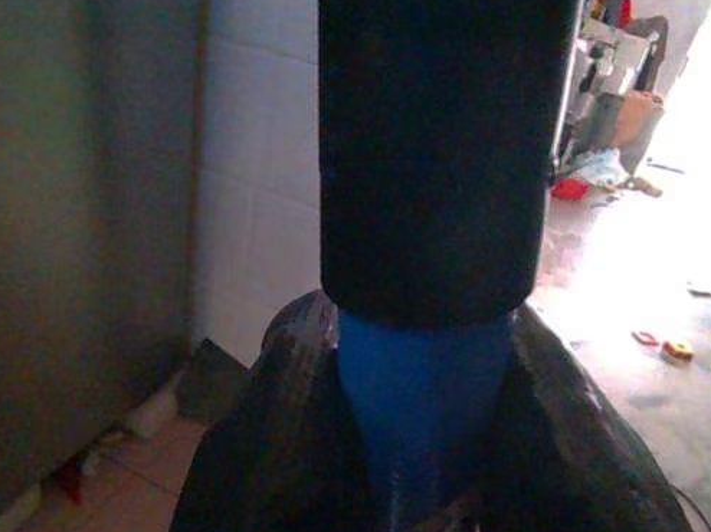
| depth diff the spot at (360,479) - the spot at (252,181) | -38.7 in |
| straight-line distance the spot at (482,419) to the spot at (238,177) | 40.6 in |
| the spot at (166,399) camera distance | 44.3 in |
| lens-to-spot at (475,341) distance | 2.5 in |
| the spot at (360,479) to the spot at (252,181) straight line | 39.9 in |
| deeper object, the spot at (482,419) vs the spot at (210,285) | the spot at (210,285) |
